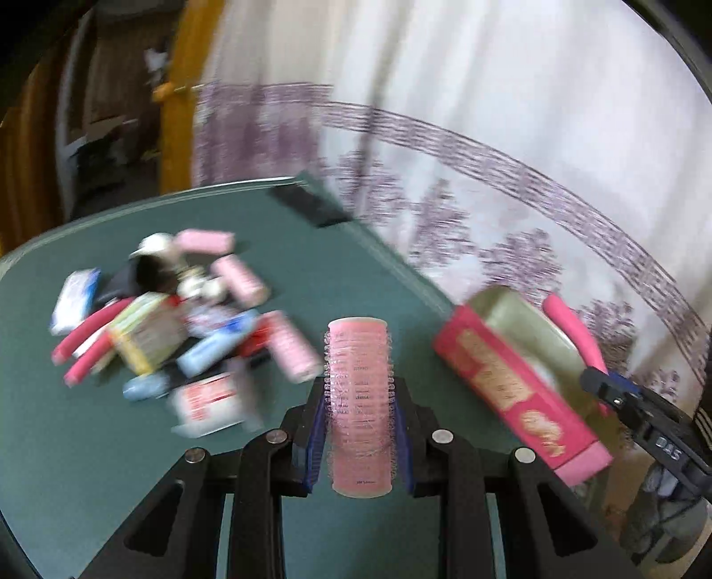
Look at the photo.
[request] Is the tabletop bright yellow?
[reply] No, it's dark green.
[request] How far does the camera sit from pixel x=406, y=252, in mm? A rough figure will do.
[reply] Around 424 mm.
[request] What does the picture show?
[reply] A black gripper holds a pink hair roller above a dark green table with a pile of small items and a pink box, beside a white patterned curtain.
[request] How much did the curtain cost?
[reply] I can't tell the curtain's price from the photo.
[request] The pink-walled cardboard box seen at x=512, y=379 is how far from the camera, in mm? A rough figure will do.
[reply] Around 212 mm.
